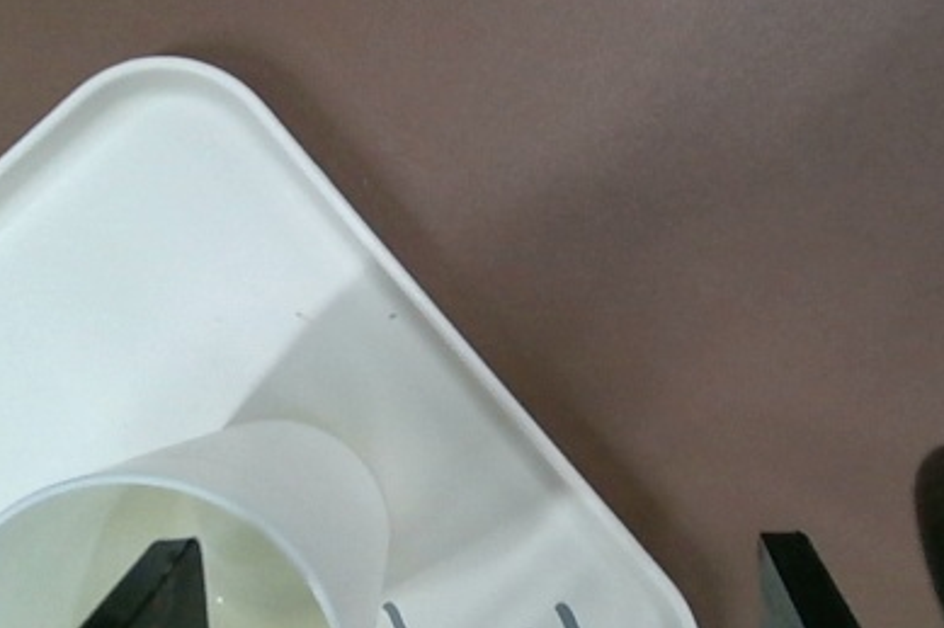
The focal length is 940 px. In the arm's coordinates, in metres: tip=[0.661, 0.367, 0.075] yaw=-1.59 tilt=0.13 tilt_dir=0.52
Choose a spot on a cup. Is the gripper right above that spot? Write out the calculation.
Cup: at (285, 507)
Going straight down, the gripper lands at: (517, 437)
Error right in the image ~ -0.038 m
Error up in the image ~ 0.003 m
Image right, in the arm's axes = (cos(yaw), sin(yaw)) = (cos(-1.59), sin(-1.59)) = (-0.019, -1.000)
Image up, in the arm's axes = (-sin(yaw), cos(yaw)) = (1.000, -0.019)
Move = error right * image right + error up * image up = -0.038 * (-0.019, -1.000) + 0.003 * (1.000, -0.019) = (0.004, 0.038) m
Goal = tip + move = (0.661, 0.367) + (0.004, 0.038) = (0.665, 0.405) m
Length of the move = sqrt(0.004**2 + 0.038**2) = 0.038 m
Lined up (within 0.02 m)? 0.038 >= 0.02, so no
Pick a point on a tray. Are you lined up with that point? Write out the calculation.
Tray: at (151, 277)
Going straight down, the gripper lands at: (517, 437)
Error right in the image ~ -0.095 m
Error up in the image ~ 0.042 m
Image right, in the arm's axes = (cos(yaw), sin(yaw)) = (cos(-1.59), sin(-1.59)) = (-0.019, -1.000)
Image up, in the arm's axes = (-sin(yaw), cos(yaw)) = (1.000, -0.019)
Move = error right * image right + error up * image up = -0.095 * (-0.019, -1.000) + 0.042 * (1.000, -0.019) = (0.044, 0.094) m
Goal = tip + move = (0.661, 0.367) + (0.044, 0.094) = (0.705, 0.461) m
Length of the move = sqrt(0.044**2 + 0.094**2) = 0.104 m
Lined up (within 0.02 m)? 0.104 >= 0.02, so no
